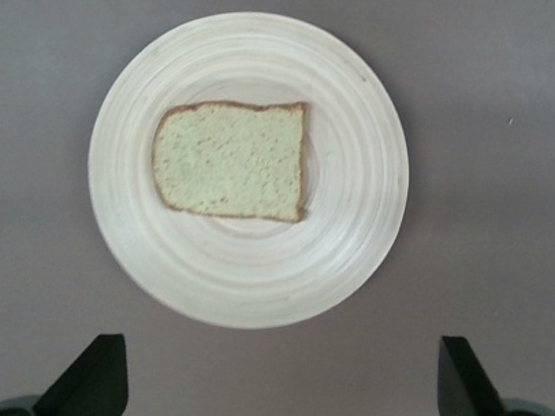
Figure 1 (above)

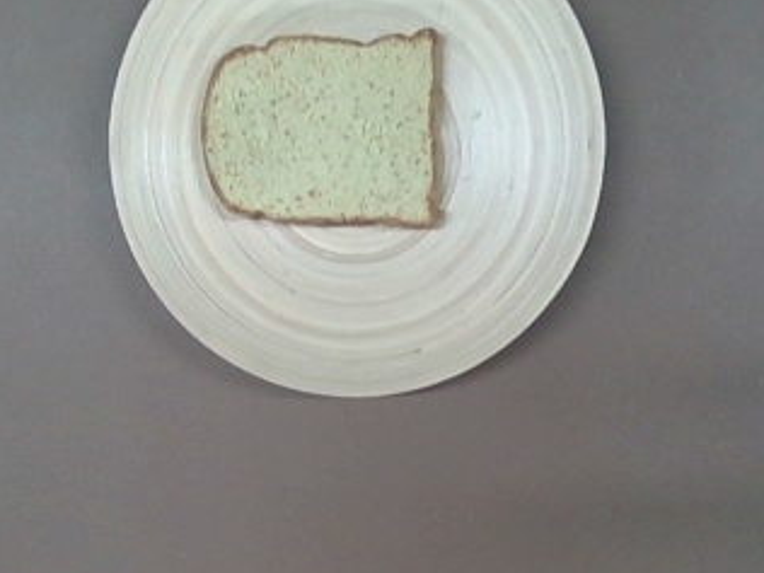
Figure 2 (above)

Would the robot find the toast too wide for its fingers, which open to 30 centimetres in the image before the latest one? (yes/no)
No

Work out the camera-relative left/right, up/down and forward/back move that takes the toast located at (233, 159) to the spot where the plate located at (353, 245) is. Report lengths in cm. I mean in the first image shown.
11.6 to the right / 8.6 down / 2.5 forward

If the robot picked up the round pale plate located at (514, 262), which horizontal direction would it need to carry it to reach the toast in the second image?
left

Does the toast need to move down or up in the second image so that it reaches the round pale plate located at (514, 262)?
down

